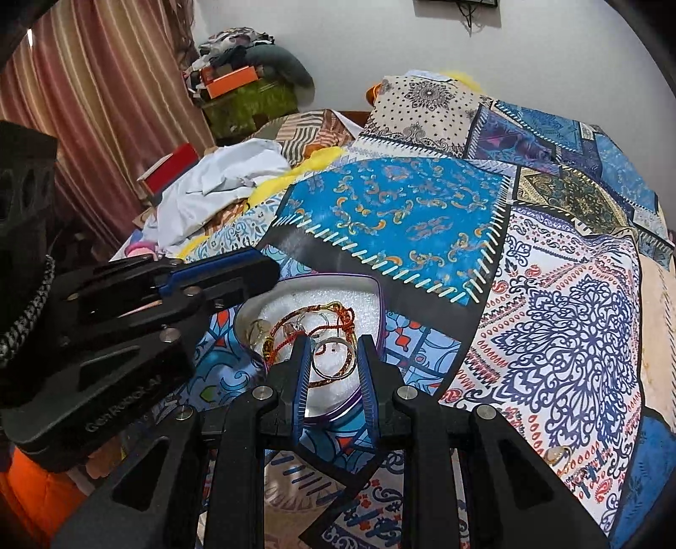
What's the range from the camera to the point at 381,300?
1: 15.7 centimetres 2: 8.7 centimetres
1
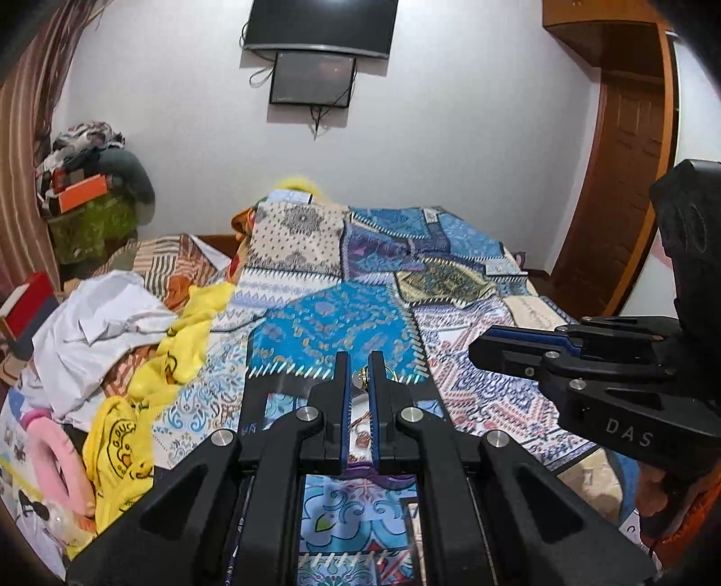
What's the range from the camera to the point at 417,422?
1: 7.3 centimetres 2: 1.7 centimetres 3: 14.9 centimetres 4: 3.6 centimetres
1
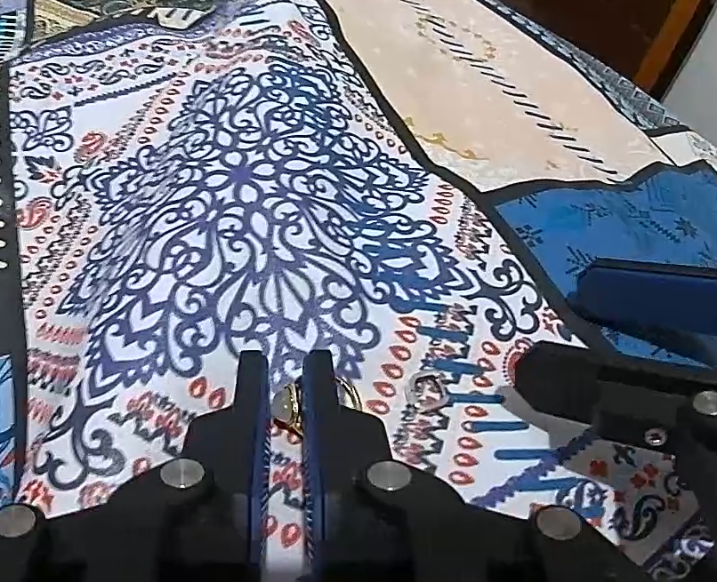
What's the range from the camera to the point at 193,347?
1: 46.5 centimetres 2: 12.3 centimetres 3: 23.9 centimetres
2
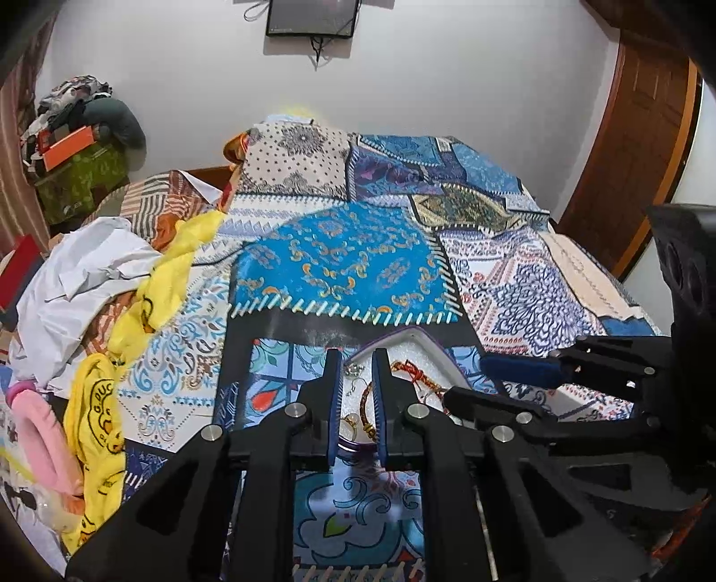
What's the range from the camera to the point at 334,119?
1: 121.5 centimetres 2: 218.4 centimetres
1
